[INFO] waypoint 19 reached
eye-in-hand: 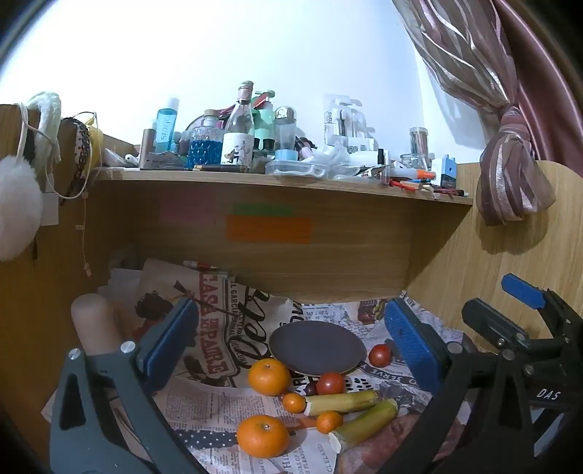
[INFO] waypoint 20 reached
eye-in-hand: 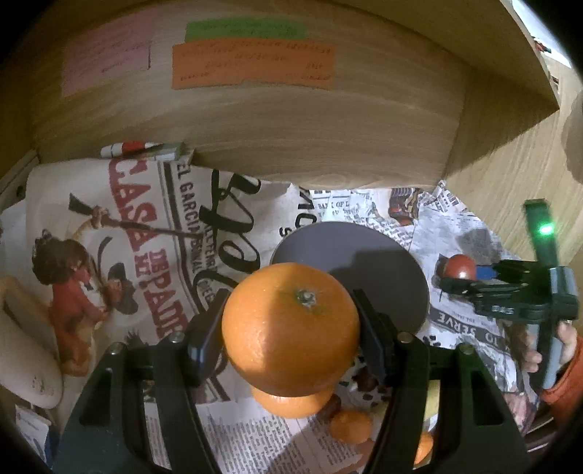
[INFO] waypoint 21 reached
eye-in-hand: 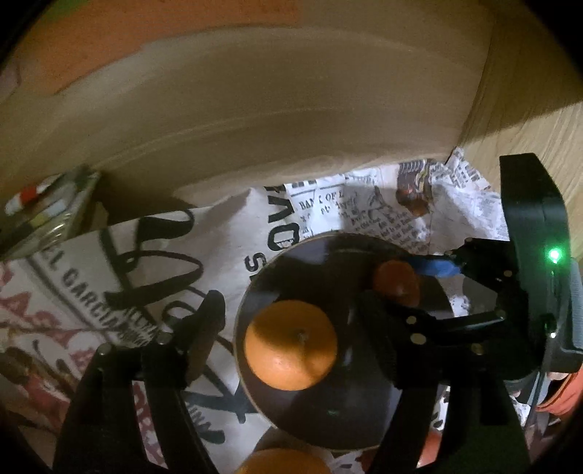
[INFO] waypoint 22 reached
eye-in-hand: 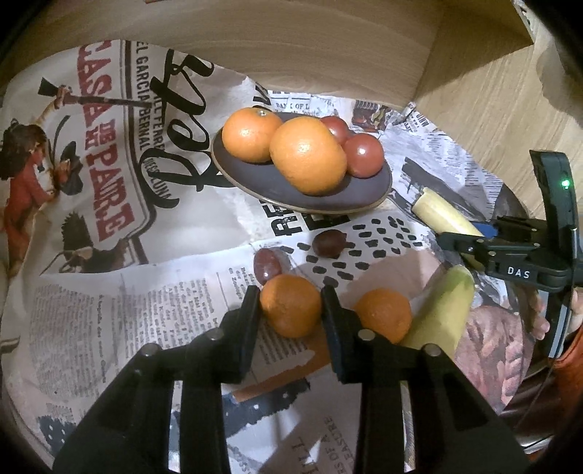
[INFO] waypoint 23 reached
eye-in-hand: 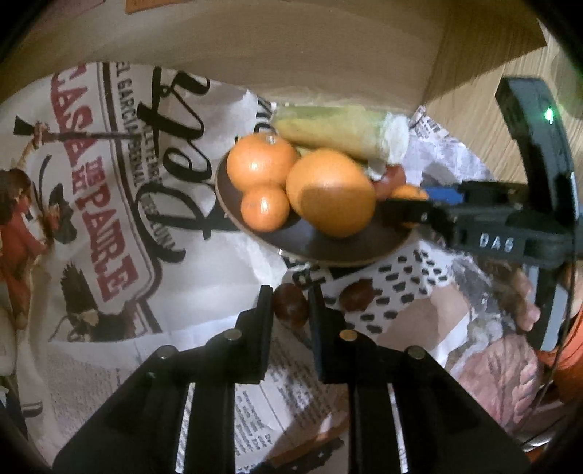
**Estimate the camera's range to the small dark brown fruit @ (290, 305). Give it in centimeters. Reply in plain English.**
Depth: 11.3 cm.

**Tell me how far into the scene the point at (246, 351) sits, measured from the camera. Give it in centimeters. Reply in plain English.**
It's about 7.4 cm away.

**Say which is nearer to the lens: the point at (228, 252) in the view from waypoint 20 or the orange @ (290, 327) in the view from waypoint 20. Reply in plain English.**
The orange @ (290, 327) in the view from waypoint 20 is closer to the camera.

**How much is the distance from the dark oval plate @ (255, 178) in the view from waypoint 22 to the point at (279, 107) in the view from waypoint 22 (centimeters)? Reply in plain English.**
20.1 cm or so.

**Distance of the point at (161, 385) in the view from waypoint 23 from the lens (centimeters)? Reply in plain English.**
Somewhere near 5.0 cm.

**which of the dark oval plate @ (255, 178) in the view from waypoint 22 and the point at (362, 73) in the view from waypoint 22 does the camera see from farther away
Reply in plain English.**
The point at (362, 73) in the view from waypoint 22 is the farther one.

